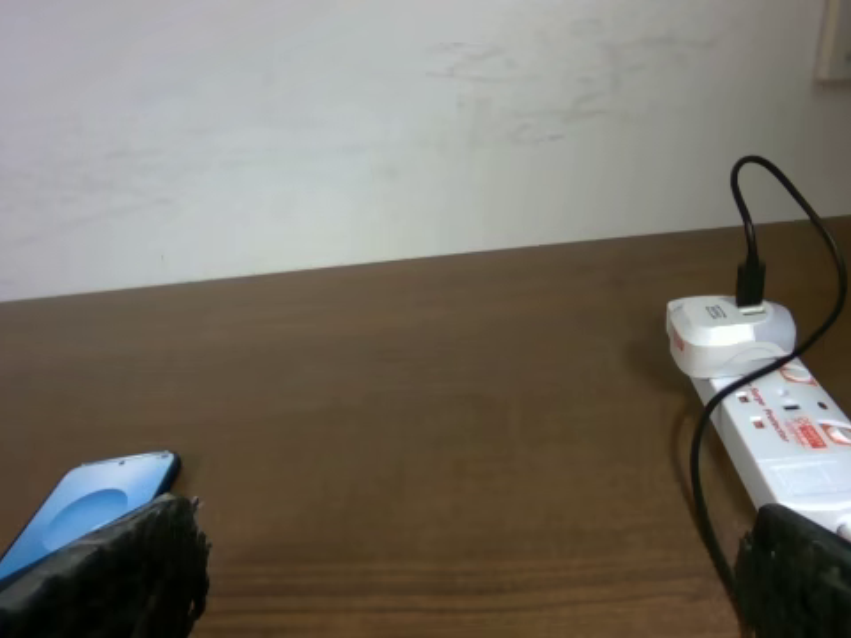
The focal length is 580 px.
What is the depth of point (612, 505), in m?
0.31
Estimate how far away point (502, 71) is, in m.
0.54
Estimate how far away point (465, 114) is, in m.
0.56
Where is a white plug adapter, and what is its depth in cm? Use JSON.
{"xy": [727, 337], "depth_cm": 34.2}
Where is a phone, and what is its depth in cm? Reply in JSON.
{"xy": [105, 488], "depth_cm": 35.3}
